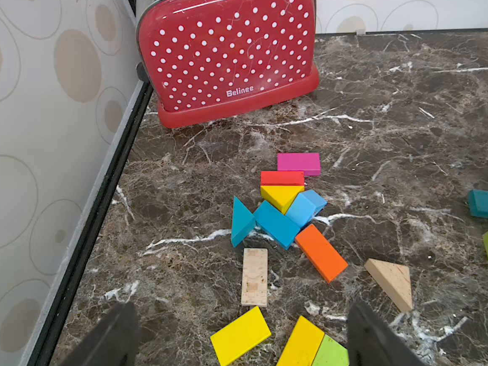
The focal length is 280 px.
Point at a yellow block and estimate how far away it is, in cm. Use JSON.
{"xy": [246, 330], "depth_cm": 30.2}
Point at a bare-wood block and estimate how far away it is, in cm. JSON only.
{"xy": [391, 275], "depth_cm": 29.8}
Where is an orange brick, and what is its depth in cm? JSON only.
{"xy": [324, 257], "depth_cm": 33.0}
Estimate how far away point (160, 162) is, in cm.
45.7
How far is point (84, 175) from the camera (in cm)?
47.7
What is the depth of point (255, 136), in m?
0.459
